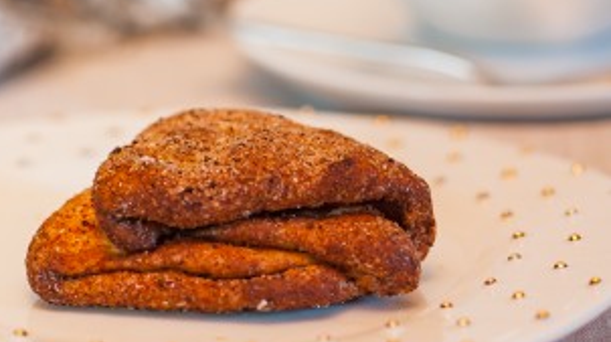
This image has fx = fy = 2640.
[request] Say the depth of the metal spoon. Reply in plain English.
[reply] Close to 0.862 metres.
[request] In this picture, how far from the camera is the surface at [253, 187]? Reply in plain English.
[reply] 0.634 metres or so.
[request] Need to know the nearer one: the surface at [355, 282] or the surface at [397, 21]. Reply in plain English.
[reply] The surface at [355, 282] is closer.
[request] Tell me the distance between the golden brown pastry seen at [237, 219] and the surface at [355, 282]. Reply in plain English.
[reply] Around 0.032 metres, point to point.
[request] Estimate the real-world distance between the metal spoon seen at [363, 51] and the surface at [253, 187]. Reply in plain English.
[reply] About 0.233 metres, straight-line.
[request] Find the distance between the surface at [11, 203] and the camera. Reply in plain English.
[reply] The surface at [11, 203] sits about 0.703 metres away.
[request] Estimate the camera's range to the golden brown pastry seen at [237, 219]. Reply in plain English.
[reply] It's about 0.639 metres away.
